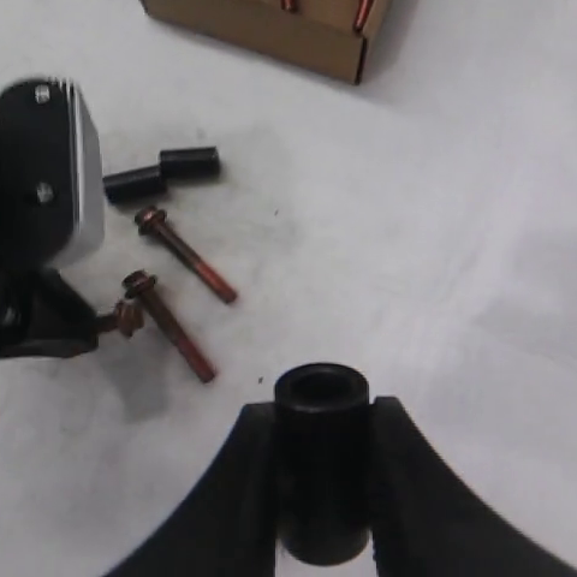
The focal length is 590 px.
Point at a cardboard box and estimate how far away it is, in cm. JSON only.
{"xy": [315, 39], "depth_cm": 32.9}
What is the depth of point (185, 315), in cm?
31.0
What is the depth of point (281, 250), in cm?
31.9
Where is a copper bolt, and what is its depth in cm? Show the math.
Pixel: (152, 222)
Endpoints: (140, 210), (232, 302)
Size in the image = √((232 - 140)² + (302 - 210)²) = 130 px
Actual size ≈ 7.1 cm
Depth = focal length × actual size / size in the image = 590 × 7.1 / 130 = 32.2 cm
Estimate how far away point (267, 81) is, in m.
0.347
